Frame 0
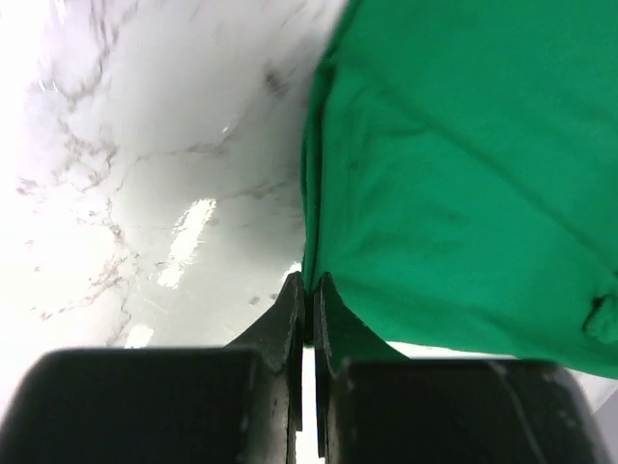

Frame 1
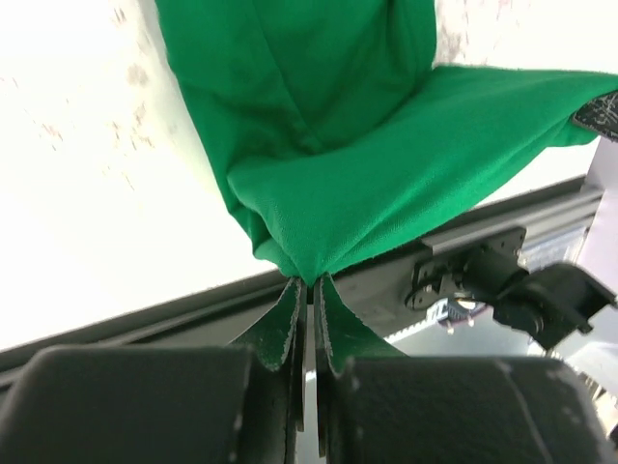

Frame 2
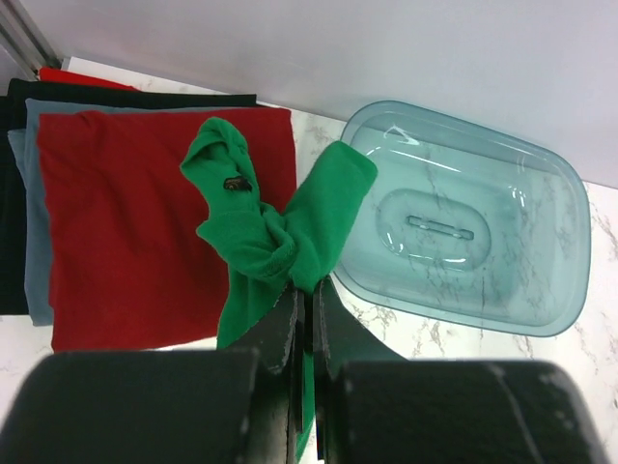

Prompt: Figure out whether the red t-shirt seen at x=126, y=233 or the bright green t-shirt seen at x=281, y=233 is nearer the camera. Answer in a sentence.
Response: From the camera's viewpoint, the closer of the bright green t-shirt seen at x=281, y=233 and the red t-shirt seen at x=126, y=233 is the bright green t-shirt.

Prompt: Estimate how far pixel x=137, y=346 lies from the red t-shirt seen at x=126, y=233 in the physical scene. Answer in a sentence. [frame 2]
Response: As the crow flies, the red t-shirt seen at x=126, y=233 to pixel x=137, y=346 is 9.4 cm.

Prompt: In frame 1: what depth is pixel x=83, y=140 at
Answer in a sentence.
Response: The distance from the camera to pixel x=83, y=140 is 22.9 cm.

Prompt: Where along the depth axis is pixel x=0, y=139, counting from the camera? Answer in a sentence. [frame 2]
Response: Seen from the camera, pixel x=0, y=139 lies at a depth of 36.1 cm.

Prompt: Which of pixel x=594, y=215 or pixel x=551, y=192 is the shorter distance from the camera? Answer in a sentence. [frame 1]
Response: Looking at pixel x=594, y=215 and pixel x=551, y=192, the camera sits closer to pixel x=551, y=192.

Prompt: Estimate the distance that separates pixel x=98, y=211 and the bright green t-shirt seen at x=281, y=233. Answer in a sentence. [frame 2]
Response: A string stretched from pixel x=98, y=211 to the bright green t-shirt seen at x=281, y=233 would measure 23.4 cm.

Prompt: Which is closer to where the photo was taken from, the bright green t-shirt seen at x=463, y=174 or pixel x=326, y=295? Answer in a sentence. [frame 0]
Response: Of the bright green t-shirt seen at x=463, y=174 and pixel x=326, y=295, the lower depth value goes to pixel x=326, y=295.

